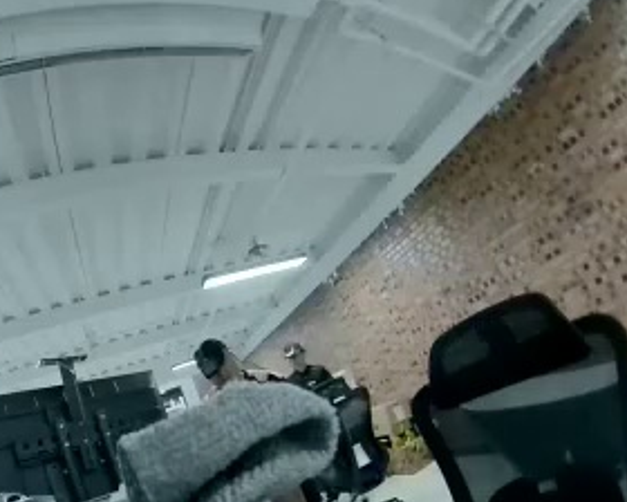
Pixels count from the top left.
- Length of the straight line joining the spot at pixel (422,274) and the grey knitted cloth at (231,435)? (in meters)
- about 3.47 metres
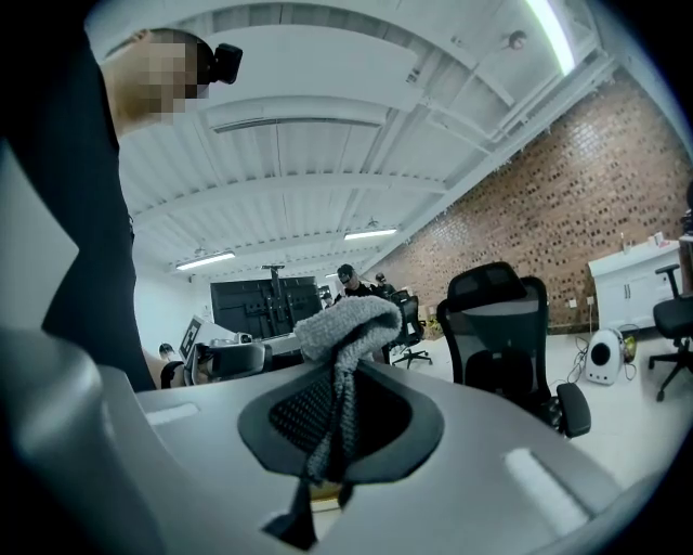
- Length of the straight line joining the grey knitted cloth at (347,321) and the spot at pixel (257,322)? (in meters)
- about 1.66 metres
